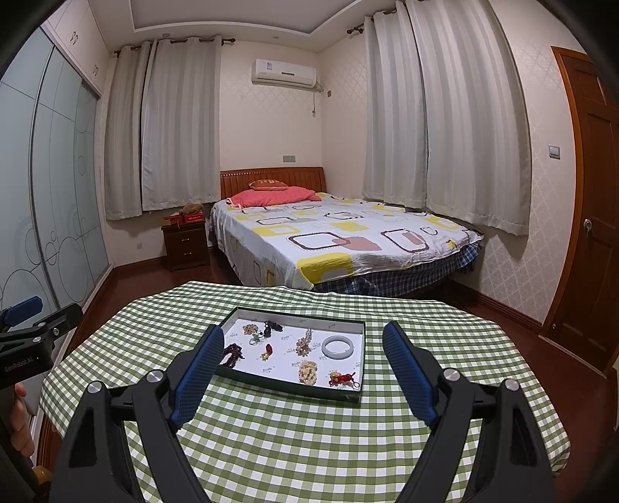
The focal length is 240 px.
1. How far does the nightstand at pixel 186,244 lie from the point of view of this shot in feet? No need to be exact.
approximately 7 feet
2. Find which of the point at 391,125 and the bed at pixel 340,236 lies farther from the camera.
the point at 391,125
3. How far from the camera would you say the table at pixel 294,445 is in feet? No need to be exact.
approximately 1 foot
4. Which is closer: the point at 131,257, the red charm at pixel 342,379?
the red charm at pixel 342,379
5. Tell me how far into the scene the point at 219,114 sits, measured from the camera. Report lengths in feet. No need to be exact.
approximately 7 feet
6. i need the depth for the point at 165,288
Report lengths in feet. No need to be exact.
approximately 6 feet
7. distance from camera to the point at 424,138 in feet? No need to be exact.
approximately 5 feet
